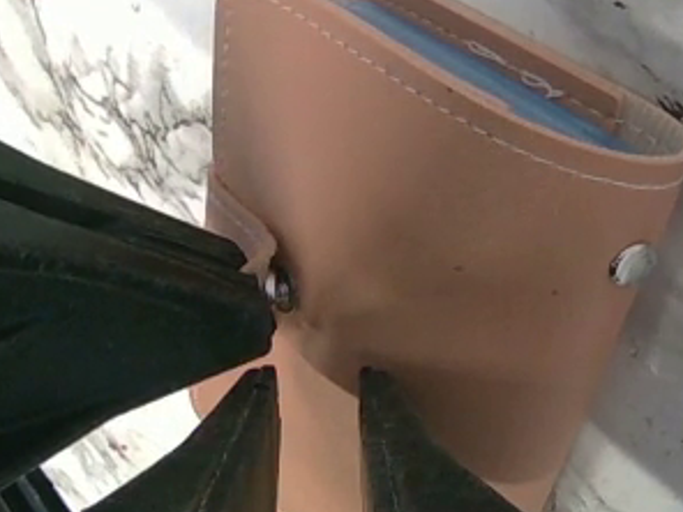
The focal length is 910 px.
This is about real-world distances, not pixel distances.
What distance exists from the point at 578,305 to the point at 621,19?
3.9 centimetres

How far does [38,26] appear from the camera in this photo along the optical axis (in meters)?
0.258

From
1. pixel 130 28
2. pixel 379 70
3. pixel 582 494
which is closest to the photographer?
pixel 379 70

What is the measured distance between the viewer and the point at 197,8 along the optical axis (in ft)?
0.644

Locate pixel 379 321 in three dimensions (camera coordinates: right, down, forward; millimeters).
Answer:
(6, 10, 141)

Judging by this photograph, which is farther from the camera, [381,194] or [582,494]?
[582,494]

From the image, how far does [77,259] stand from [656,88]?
0.266ft

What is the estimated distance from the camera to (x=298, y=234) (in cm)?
15.0

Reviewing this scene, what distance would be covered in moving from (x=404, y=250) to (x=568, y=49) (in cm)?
3.7

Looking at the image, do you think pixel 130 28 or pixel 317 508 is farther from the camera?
pixel 130 28

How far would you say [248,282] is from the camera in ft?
0.486

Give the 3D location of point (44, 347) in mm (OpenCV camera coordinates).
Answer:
(-42, 13, 128)

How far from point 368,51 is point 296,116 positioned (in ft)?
0.063

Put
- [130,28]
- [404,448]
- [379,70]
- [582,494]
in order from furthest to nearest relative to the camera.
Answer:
[130,28] > [582,494] > [379,70] > [404,448]

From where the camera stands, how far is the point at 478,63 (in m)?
0.135

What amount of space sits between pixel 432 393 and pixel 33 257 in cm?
6.2

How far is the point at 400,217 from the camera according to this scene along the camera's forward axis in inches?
5.14

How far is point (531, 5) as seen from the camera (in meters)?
0.133

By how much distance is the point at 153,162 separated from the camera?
0.231 m

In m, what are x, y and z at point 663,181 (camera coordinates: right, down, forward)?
(0.040, -0.009, 0.111)

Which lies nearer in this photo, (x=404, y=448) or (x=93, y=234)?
(x=404, y=448)

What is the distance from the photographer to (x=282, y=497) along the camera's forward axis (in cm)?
17.8

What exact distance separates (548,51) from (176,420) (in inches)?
6.96
